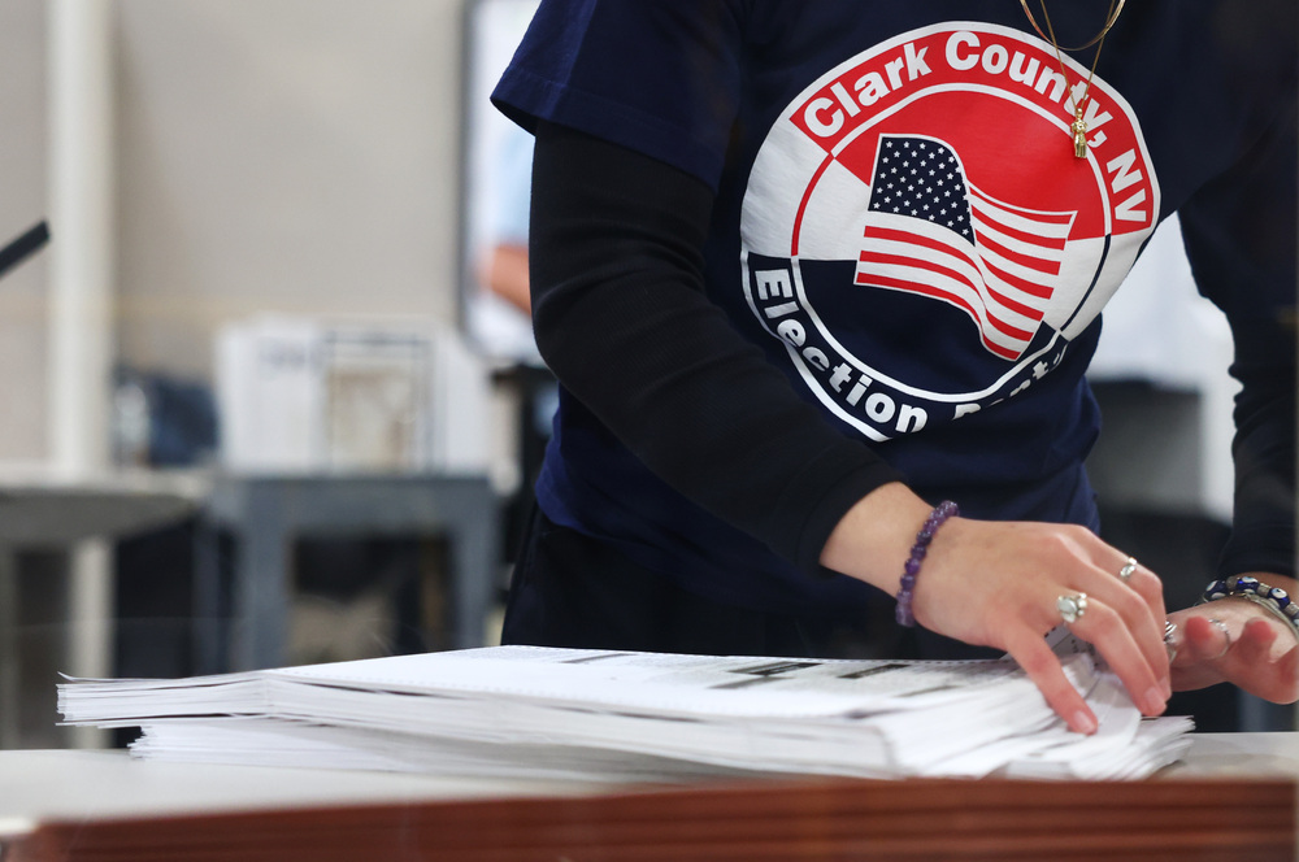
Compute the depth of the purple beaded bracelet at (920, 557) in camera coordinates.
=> 76.2 centimetres
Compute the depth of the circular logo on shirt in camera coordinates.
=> 90.1 centimetres
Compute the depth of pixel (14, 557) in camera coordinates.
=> 107.8 centimetres
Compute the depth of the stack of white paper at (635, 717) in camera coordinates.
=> 68.9 centimetres
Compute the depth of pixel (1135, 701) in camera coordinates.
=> 75.9 centimetres
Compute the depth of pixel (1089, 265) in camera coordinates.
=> 92.6 centimetres
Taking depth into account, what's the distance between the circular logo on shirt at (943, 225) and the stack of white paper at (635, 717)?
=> 36.1 centimetres
